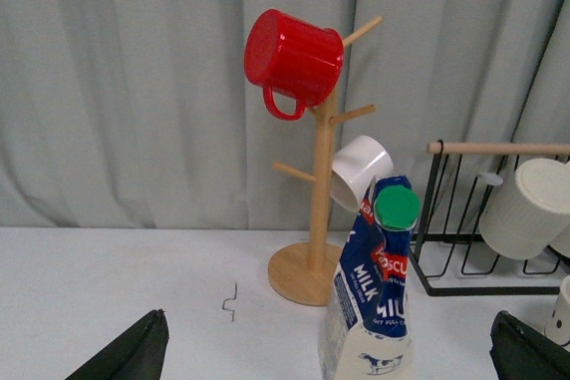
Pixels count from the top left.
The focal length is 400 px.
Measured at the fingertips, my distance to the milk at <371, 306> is twenty-two centimetres.
